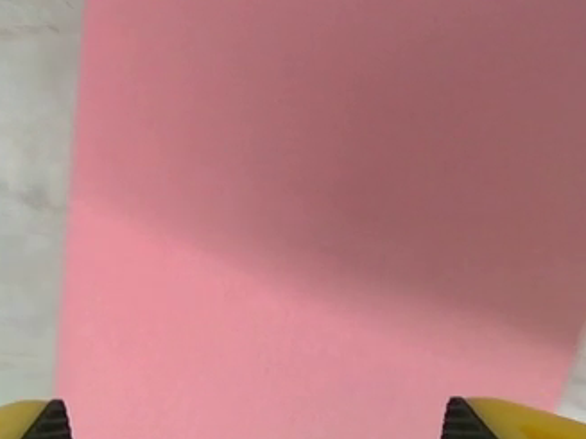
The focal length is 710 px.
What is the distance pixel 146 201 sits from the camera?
0.143 metres

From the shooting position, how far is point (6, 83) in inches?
5.76

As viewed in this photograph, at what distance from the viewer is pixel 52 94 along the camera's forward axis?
0.144m

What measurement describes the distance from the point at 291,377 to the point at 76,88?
7.3 centimetres

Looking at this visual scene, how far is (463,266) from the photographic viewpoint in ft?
0.417

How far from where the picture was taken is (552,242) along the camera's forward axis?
0.398ft

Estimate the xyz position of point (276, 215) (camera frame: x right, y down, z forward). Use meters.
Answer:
(-0.003, -0.001, 0.135)

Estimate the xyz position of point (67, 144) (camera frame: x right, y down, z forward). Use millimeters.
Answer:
(-48, -16, 146)

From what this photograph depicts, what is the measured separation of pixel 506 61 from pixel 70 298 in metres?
0.103

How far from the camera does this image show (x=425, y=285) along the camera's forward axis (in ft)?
0.426

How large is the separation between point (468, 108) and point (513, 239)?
2.4 cm

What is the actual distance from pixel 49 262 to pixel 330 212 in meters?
0.067

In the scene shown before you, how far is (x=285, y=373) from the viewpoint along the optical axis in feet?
0.471

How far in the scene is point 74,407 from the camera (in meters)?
0.163

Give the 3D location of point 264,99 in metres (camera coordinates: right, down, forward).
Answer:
(-0.005, -0.022, 0.130)

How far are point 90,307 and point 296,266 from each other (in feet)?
0.163

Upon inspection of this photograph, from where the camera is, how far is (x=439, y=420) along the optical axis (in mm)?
136

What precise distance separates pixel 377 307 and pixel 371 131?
0.033 m

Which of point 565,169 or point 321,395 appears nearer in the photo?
point 565,169

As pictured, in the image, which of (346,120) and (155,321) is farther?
(155,321)

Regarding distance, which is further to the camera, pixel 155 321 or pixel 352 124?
pixel 155 321
